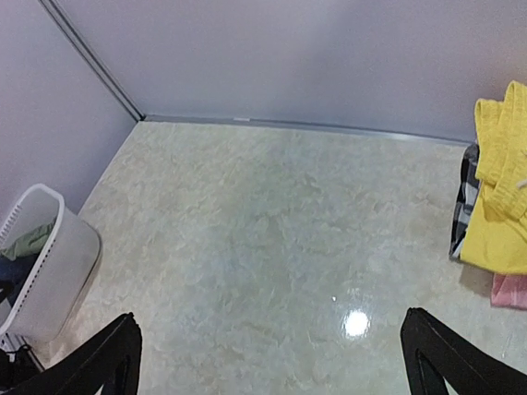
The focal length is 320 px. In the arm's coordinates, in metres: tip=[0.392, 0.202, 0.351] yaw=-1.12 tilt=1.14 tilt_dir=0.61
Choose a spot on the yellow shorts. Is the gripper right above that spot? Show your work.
Yellow shorts: at (516, 210)
Going straight down, the gripper lands at: (360, 368)
Gap right in the image ≈ 0.210 m
Gap up in the image ≈ 0.114 m
Image right, in the arm's axes = (cos(yaw), sin(yaw)) = (cos(-1.12), sin(-1.12)) = (0.436, -0.900)
Image up, in the arm's axes = (-sin(yaw), cos(yaw)) = (0.900, 0.436)
Move = gap right · image right + gap up · image up = 0.210 · (0.436, -0.900) + 0.114 · (0.900, 0.436) = (0.194, -0.139) m
Target = tip + move = (0.392, 0.202) + (0.194, -0.139) = (0.586, 0.063) m
Length of the move = √(0.194² + (-0.139)²) = 0.239 m
Lined up (within 0.02 m)? 0.239 ≥ 0.02, so no
